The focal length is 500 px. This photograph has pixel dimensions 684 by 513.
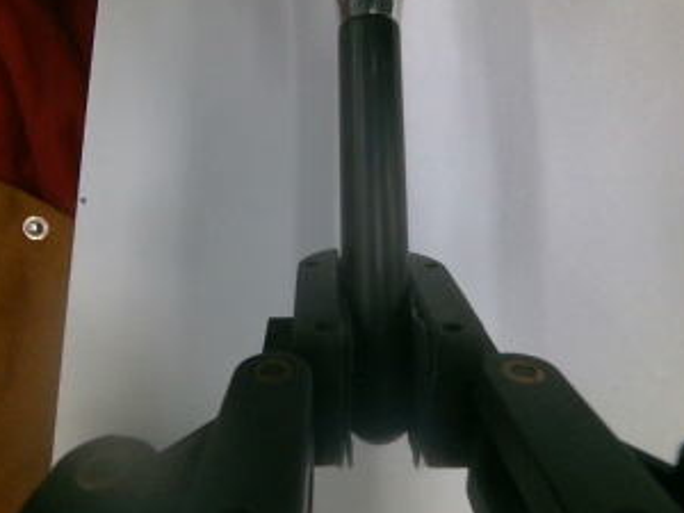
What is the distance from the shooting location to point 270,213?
164 mm

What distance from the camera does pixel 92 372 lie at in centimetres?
16.6

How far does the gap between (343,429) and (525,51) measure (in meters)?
0.138

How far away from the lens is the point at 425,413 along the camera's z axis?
78 millimetres

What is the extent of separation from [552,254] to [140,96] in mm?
147

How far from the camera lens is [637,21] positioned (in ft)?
0.518

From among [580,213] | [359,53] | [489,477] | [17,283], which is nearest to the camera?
[489,477]

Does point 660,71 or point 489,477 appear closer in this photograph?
point 489,477

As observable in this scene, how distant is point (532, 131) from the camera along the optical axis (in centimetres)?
15.9

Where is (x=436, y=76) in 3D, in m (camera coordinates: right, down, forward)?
(0.031, -0.058, 0.162)

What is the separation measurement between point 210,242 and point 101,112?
6.1 centimetres

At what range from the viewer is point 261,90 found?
0.547 feet

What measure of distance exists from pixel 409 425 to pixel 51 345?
195mm

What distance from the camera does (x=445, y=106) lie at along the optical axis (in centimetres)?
16.1

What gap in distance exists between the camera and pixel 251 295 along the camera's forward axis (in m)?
0.163

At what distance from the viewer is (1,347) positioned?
0.209 meters

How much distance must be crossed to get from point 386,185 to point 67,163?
0.189 m

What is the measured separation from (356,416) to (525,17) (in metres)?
0.140

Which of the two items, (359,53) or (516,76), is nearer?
(359,53)

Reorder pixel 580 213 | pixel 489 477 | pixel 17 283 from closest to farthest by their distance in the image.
pixel 489 477 → pixel 580 213 → pixel 17 283

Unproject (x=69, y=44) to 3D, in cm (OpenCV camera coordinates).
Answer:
(-14.1, -11.0, 25.1)

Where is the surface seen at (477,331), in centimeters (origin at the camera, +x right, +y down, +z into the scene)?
(2.1, 1.2, 7.7)

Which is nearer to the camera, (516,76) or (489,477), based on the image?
(489,477)
